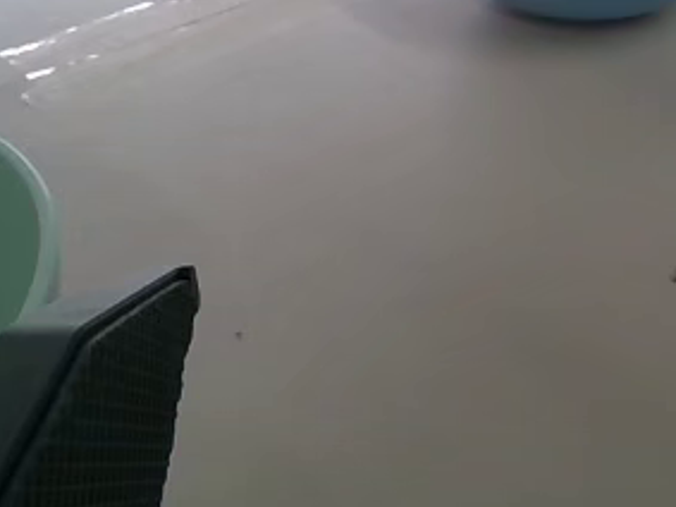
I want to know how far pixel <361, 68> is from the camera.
333mm.
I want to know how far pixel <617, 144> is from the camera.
281mm.
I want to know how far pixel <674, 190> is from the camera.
260mm.
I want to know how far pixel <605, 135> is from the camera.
286mm.
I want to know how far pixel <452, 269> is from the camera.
243mm.
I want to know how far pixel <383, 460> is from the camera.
197mm.
